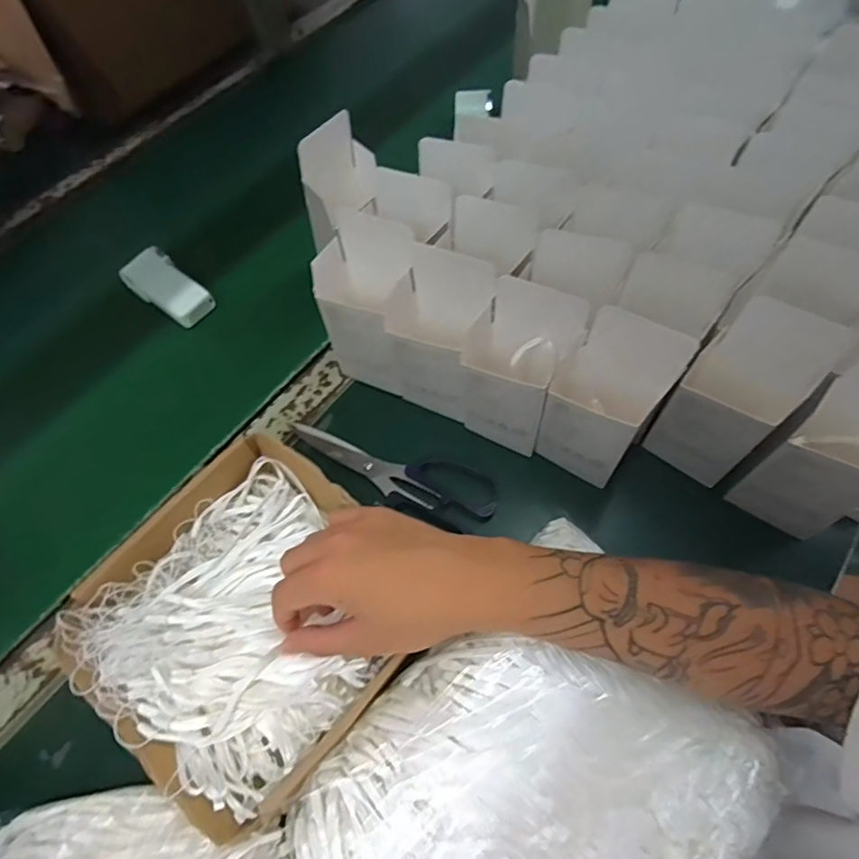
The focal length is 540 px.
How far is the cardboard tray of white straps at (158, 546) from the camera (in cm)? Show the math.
Edge pixels: (119, 725), (353, 504)
Physical size ~ 22.0 cm
Size in pixels = sqrt((353 - 119)**2 + (725 - 504)**2) = 322 px
Distance = focal length * physical size / size in pixels = 540 * 22.0 / 322 = 36.9 cm
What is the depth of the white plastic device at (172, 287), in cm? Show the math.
Edge pixels: (133, 259), (202, 319)
Physical size ~ 9.2 cm
Size in pixels = sqrt((202 - 133)**2 + (319 - 259)**2) = 91 px
Distance = focal length * physical size / size in pixels = 540 * 9.2 / 91 = 54.6 cm
